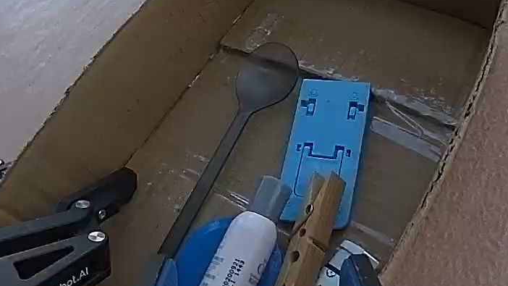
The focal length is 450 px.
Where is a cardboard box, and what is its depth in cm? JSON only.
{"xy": [393, 1], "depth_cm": 26.4}
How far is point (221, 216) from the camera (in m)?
0.222
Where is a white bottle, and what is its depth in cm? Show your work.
Pixel: (232, 276)
Edge pixels: (218, 248), (263, 270)
Apparent size = sqrt((263 - 218)^2 + (270 - 248)^2) = 50 px
Physical size: about 2.0 cm
Depth = focal length * physical size / apparent size = 450 * 2.0 / 50 = 18.0 cm
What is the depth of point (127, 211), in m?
0.239
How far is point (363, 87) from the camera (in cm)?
22.3
